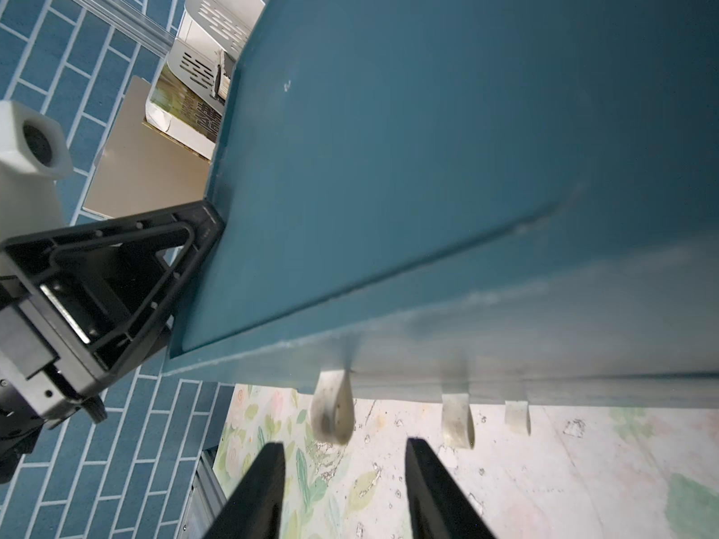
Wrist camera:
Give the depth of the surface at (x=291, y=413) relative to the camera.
Roughly 17.2 in.

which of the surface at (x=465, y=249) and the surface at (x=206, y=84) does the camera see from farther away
The surface at (x=206, y=84).

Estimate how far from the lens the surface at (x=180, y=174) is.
Roughly 18.7 in.

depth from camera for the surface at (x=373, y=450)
Roughly 12.4 in.

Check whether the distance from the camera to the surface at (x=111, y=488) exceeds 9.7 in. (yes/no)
Yes.

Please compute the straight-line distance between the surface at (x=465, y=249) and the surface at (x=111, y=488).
Roughly 31.5 in.

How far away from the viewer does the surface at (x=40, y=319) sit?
Roughly 4.4 in.

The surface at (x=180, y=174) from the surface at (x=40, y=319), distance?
Roughly 17.0 in.

